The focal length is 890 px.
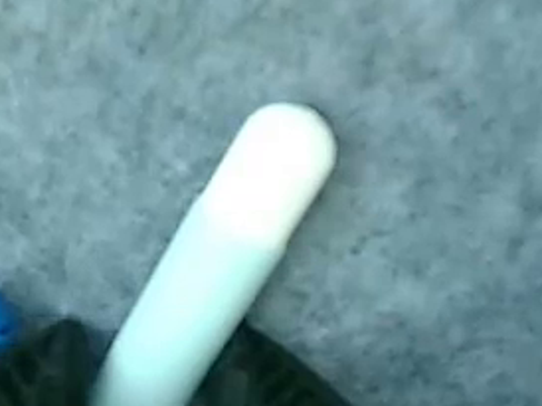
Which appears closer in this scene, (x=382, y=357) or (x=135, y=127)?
(x=135, y=127)

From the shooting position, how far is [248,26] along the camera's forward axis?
0.100 meters

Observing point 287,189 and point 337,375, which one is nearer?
point 287,189

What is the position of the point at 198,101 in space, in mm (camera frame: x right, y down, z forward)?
(-8, -12, 104)

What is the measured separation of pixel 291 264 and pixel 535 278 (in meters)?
0.031

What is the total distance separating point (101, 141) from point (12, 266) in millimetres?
21

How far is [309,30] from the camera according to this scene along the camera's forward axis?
0.333ft

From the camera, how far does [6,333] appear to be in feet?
0.358

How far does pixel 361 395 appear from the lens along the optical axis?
0.126 metres

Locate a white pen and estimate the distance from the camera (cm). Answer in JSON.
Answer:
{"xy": [218, 226], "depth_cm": 10.5}

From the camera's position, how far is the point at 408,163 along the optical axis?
0.111 metres

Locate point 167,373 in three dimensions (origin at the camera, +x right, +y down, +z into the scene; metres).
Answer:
(-0.013, 0.021, 0.110)

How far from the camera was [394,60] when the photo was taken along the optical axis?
10.4 centimetres

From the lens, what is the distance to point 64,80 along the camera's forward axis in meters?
0.100

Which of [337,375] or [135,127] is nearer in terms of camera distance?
[135,127]

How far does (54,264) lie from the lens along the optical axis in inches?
4.36

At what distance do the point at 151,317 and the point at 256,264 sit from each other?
1.5 cm

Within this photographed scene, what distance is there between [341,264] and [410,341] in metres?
0.016
